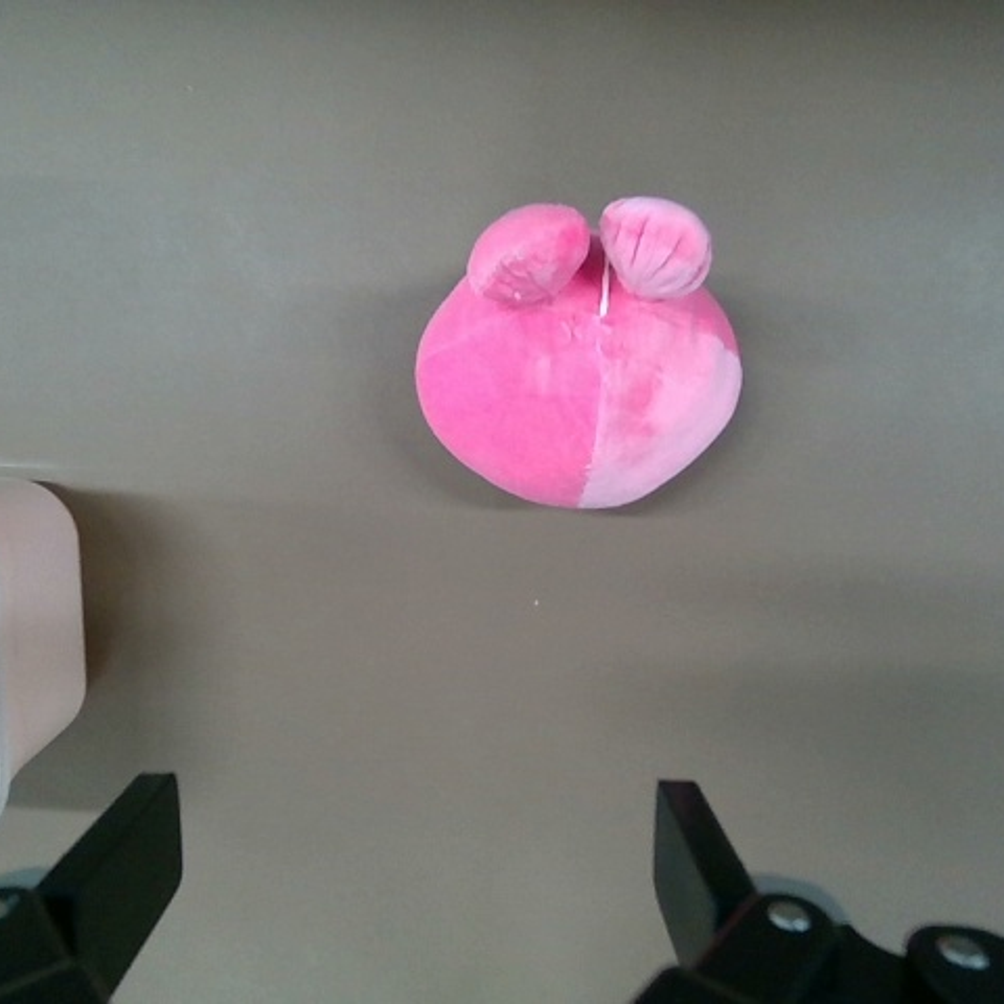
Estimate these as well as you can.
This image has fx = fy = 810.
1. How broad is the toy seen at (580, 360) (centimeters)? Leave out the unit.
17.9
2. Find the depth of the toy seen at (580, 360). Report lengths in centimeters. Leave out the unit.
40.4
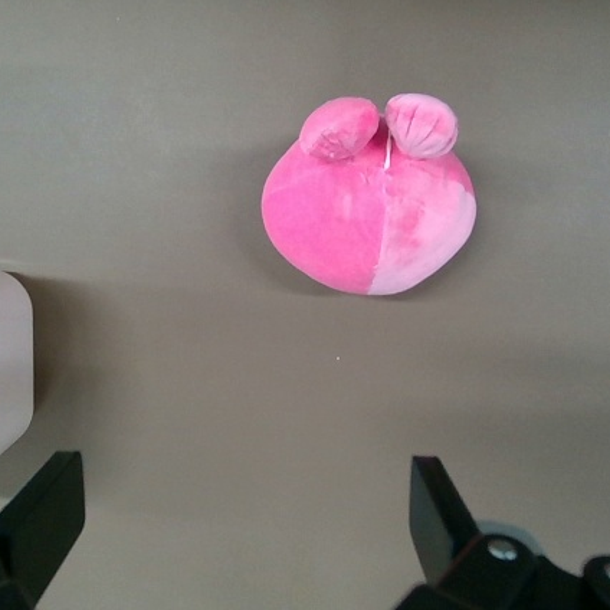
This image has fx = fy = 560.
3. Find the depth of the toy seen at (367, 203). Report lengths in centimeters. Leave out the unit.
43.0
